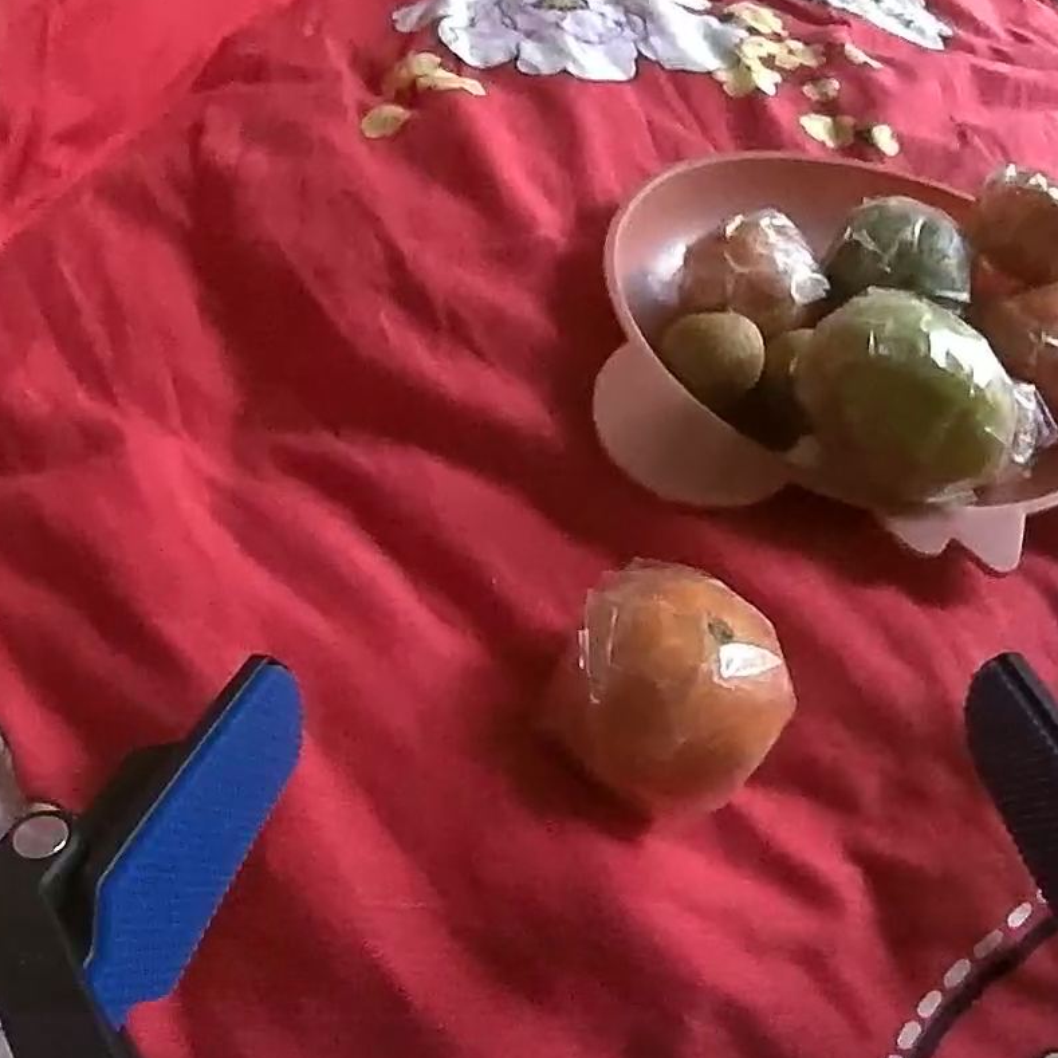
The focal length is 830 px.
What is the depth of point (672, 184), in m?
0.23
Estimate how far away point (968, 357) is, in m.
0.16
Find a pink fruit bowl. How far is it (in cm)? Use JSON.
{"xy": [652, 231], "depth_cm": 21.6}
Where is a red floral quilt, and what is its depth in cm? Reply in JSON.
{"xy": [229, 392], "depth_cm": 18.5}
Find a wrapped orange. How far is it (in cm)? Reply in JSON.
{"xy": [668, 689], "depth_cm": 12.2}
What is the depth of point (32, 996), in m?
0.04
